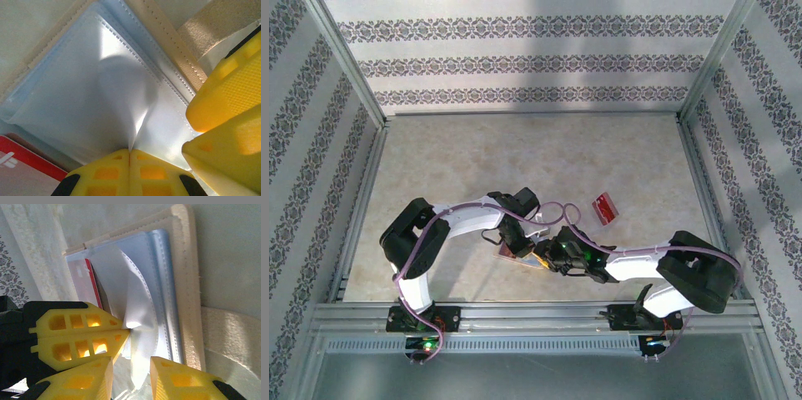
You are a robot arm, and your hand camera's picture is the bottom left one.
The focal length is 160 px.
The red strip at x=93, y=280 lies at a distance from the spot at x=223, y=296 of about 0.10 meters.
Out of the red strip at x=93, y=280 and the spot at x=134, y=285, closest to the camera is the spot at x=134, y=285.
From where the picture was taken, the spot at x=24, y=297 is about 0.60 meters away.
